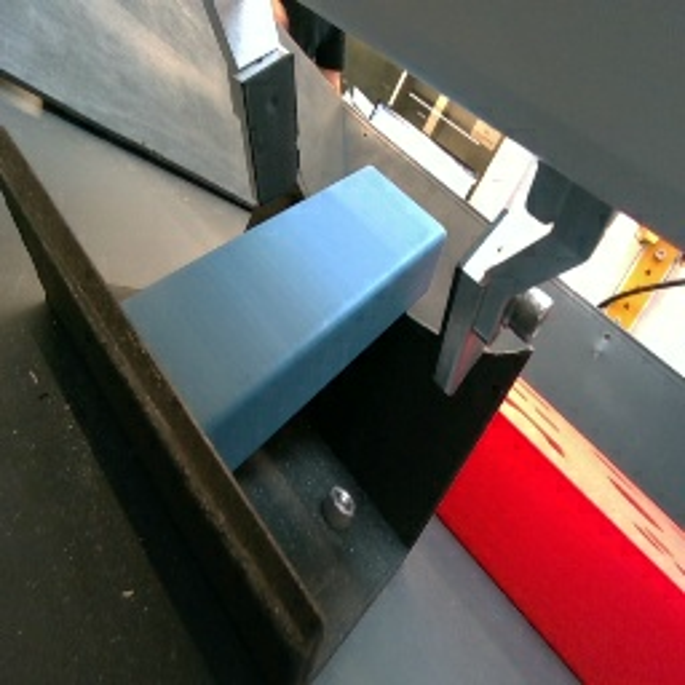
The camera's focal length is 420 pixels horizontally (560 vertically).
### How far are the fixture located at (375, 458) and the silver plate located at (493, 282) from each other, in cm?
about 7.2cm

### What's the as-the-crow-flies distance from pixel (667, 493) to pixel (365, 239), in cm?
about 49.6cm

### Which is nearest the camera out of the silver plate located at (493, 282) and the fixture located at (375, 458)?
the silver plate

